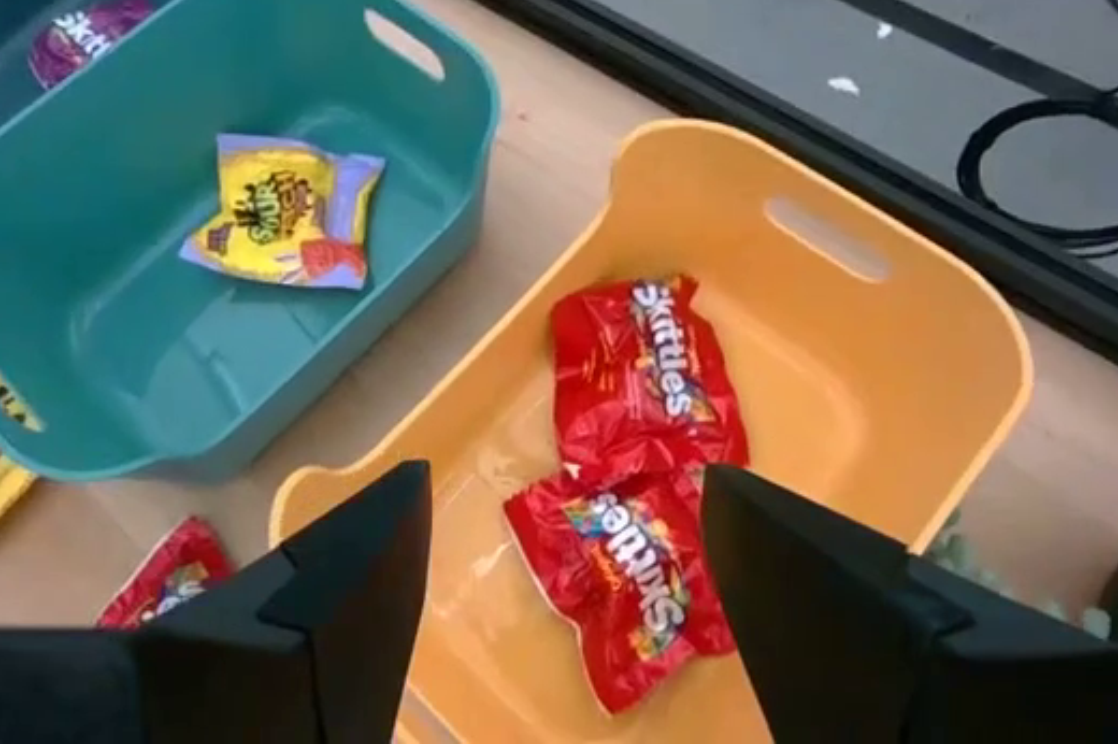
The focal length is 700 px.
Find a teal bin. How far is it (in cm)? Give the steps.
Position in the image: (31, 293)
Edges: (90, 62), (336, 377)
Apparent size = sqrt((336 - 90)^2 + (377 - 62)^2) = 400 px
Actual size ≈ 15.4 cm
Depth = focal length * actual size / apparent size = 700 * 15.4 / 400 = 26.9 cm
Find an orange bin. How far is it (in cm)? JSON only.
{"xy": [932, 379], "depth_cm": 22.7}
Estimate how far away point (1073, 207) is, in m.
1.170
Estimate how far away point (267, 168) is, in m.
0.318
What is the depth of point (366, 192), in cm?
31.5
